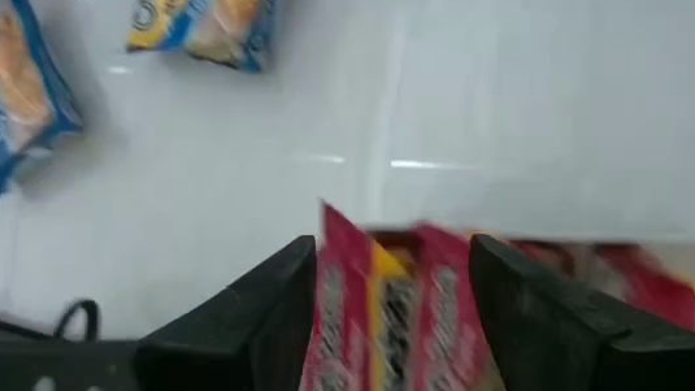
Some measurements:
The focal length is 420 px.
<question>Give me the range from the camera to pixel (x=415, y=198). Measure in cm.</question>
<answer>About 25.0 centimeters.</answer>
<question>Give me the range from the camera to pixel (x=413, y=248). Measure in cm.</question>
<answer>About 15.5 centimeters.</answer>
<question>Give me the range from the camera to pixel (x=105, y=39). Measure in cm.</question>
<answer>About 33.3 centimeters.</answer>
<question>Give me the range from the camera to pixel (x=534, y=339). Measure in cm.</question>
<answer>About 7.5 centimeters.</answer>
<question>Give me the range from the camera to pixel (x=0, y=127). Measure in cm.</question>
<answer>About 32.4 centimeters.</answer>
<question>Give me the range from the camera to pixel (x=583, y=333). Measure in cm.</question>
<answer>About 6.1 centimeters.</answer>
